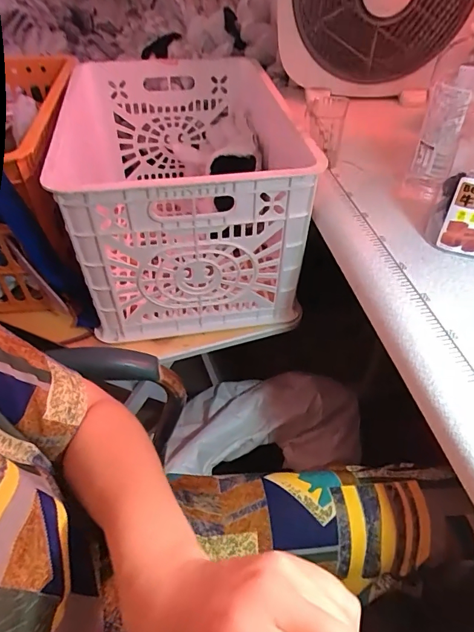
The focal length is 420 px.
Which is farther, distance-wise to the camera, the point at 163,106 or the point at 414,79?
the point at 163,106

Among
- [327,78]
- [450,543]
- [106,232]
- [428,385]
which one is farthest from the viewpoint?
[327,78]

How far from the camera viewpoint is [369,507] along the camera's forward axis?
1.455 ft

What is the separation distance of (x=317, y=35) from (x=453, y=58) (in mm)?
328

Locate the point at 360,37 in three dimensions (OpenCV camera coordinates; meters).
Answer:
(0.202, -0.456, 0.691)

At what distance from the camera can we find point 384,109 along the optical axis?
0.799 metres

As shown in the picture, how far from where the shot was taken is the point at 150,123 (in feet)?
2.832

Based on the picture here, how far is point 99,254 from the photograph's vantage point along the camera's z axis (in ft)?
1.803

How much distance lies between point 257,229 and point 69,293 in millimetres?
332

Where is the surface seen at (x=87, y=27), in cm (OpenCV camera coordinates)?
(-46.1, -89.3, 130.7)

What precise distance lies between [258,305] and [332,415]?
323mm

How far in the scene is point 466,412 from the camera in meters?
0.343

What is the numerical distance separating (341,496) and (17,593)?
1.031 ft

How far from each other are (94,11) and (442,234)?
138.3 cm

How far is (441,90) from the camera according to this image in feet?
1.505

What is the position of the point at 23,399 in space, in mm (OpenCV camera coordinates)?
(-152, 60, 302)

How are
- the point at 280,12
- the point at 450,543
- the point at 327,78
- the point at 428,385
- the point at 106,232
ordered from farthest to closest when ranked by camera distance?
the point at 327,78, the point at 280,12, the point at 106,232, the point at 450,543, the point at 428,385

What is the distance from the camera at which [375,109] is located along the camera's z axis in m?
0.802

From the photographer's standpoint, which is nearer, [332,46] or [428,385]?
[428,385]

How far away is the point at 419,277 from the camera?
460mm

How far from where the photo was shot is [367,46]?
2.277ft
